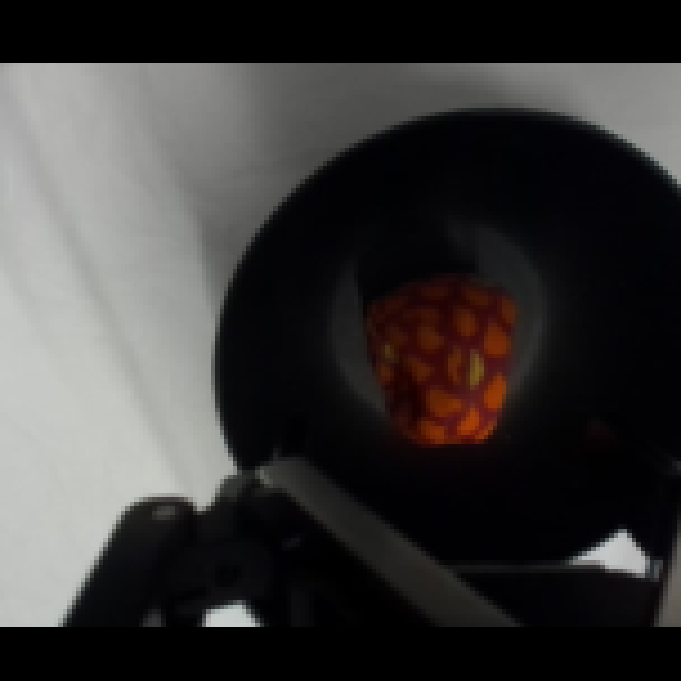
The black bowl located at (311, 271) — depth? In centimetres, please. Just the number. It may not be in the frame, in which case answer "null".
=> 21.8
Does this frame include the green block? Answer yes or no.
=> no
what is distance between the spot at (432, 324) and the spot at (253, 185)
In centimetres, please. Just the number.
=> 9.7
